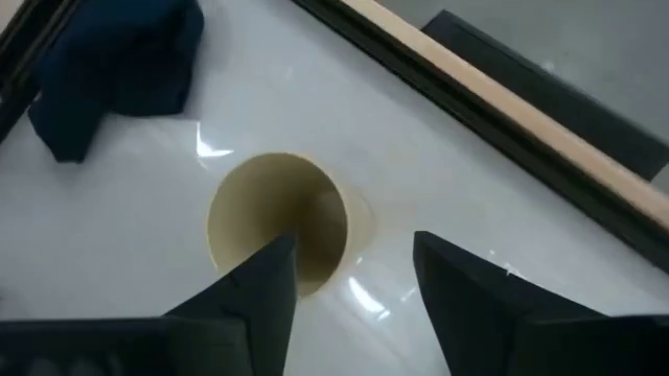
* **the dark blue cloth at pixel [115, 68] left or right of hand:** Left
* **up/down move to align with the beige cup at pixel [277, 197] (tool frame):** Down: 3.4 cm
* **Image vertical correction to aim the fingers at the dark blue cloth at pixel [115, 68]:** Up
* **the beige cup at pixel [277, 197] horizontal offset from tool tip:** Left: 5.0 cm
